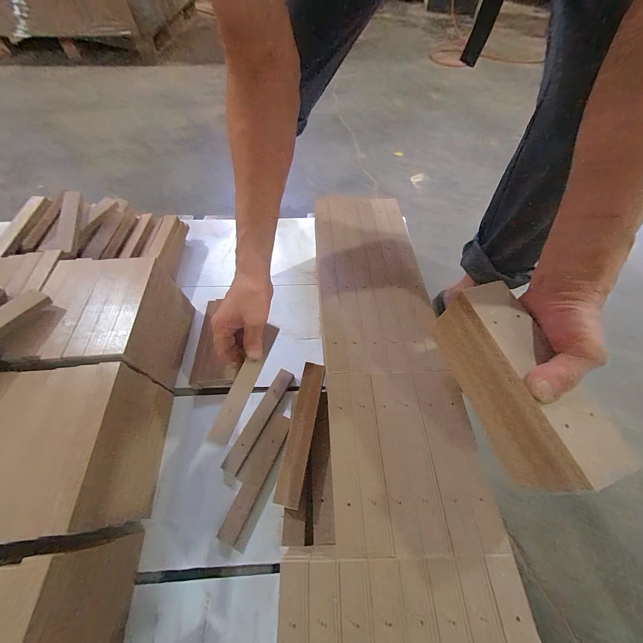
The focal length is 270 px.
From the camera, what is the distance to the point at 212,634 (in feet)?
1.09

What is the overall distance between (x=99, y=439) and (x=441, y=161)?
53.01 inches

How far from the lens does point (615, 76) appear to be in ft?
0.77

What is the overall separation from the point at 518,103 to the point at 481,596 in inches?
92.89

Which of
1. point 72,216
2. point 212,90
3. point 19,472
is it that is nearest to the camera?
point 19,472

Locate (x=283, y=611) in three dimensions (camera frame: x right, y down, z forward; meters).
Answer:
(-0.033, 0.255, 0.240)

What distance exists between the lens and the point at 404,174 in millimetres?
1110

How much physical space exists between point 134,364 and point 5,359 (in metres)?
0.15

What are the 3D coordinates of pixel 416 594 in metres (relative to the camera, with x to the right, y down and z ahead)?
(0.082, 0.236, 0.236)

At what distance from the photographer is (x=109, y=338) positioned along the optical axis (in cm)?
37.0

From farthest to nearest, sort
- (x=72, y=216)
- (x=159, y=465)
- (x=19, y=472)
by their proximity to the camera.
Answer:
(x=72, y=216), (x=159, y=465), (x=19, y=472)

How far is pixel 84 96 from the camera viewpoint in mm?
1391

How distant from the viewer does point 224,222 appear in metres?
0.76

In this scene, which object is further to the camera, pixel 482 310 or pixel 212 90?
pixel 212 90

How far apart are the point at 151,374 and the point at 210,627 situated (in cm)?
33.2

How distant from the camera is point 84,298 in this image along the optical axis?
411 mm

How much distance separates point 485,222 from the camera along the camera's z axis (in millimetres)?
478

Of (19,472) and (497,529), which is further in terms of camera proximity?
(19,472)

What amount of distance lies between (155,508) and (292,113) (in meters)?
0.57

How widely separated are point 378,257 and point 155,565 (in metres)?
0.54

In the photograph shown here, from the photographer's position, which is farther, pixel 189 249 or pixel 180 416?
pixel 189 249

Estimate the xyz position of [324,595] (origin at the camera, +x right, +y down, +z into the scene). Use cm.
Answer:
(0.2, 23.5, 23.4)

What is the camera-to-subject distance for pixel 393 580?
24.0 cm
